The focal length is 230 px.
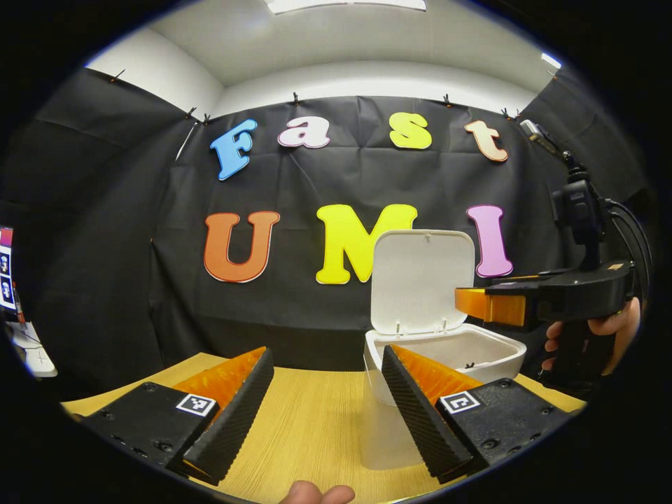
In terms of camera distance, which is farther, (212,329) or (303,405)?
(212,329)

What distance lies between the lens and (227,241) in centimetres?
71.5

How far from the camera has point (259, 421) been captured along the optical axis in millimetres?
317

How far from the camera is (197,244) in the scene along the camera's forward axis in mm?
715

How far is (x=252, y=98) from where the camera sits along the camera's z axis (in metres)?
0.859

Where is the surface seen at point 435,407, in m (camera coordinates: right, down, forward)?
(0.043, 0.075, 0.066)

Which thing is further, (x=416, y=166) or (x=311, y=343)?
(x=416, y=166)

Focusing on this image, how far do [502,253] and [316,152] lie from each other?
802 millimetres

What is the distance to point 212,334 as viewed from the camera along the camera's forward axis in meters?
0.640

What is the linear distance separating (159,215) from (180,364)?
632 mm

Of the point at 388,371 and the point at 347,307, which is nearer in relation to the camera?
the point at 388,371

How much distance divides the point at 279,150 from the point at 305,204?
28.8 centimetres

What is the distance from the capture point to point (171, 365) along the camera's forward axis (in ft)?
1.993

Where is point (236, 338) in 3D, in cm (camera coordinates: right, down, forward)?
(-32.5, 32.2, 63.4)

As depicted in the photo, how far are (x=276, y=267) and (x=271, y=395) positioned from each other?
0.437 metres

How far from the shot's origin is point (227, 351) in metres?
0.636

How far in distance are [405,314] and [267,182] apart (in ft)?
2.280

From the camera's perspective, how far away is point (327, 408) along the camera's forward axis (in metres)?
0.398

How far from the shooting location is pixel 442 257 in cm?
33.7

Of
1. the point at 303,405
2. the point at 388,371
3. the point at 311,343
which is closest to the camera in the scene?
the point at 388,371

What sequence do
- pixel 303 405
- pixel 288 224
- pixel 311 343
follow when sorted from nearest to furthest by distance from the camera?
pixel 303 405 → pixel 311 343 → pixel 288 224

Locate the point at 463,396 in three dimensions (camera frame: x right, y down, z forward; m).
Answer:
(0.055, 0.069, 0.065)

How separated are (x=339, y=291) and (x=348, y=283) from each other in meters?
0.041
